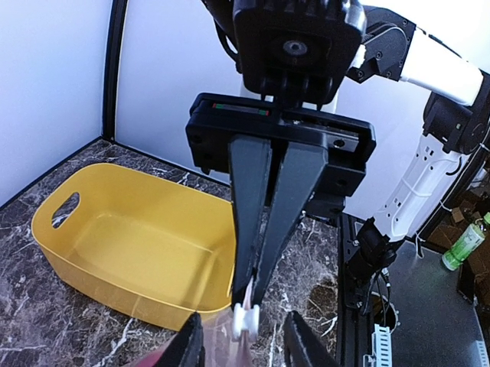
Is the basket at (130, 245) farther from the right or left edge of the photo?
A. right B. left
A
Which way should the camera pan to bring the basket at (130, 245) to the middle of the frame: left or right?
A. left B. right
A
